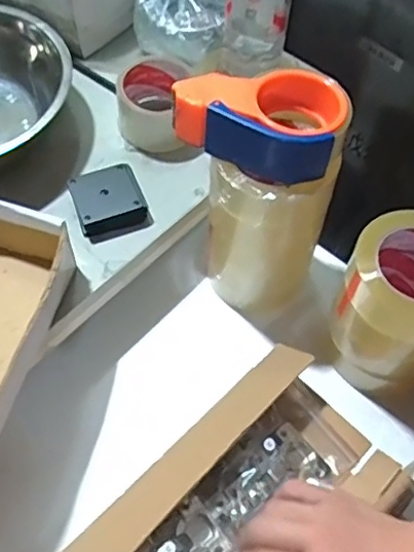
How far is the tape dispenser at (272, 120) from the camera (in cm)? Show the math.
Endpoints: (172, 120), (350, 120)
Real size ≈ 15.2 cm
Apparent size = 350 − 172 = 178 px
Focal length ≈ 610 px
Distance = focal length × real size ÷ apparent size = 610 × 15.2 ÷ 178 = 52.1 cm
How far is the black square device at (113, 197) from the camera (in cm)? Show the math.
Endpoints: (76, 211), (141, 190)
Real size ≈ 6.9 cm
Apparent size = √((141 − 76)² + (211 − 190)²) = 68 px
Distance = focal length × real size ÷ apparent size = 610 × 6.9 ÷ 68 = 61.9 cm
